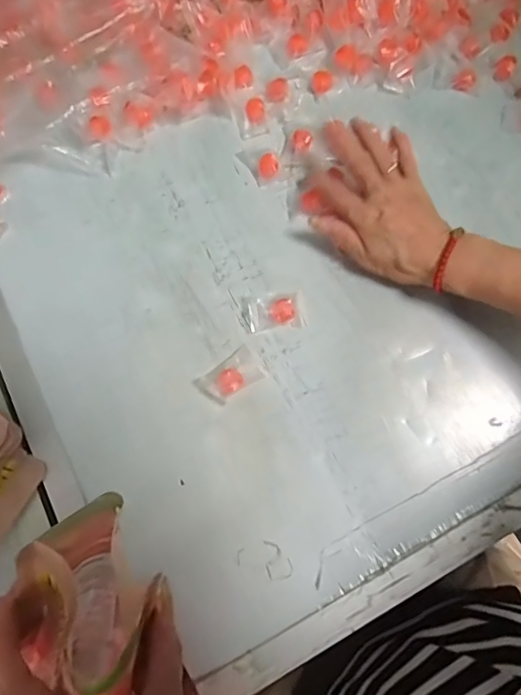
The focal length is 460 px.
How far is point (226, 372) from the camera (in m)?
0.384
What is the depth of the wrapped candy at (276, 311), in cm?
40.4
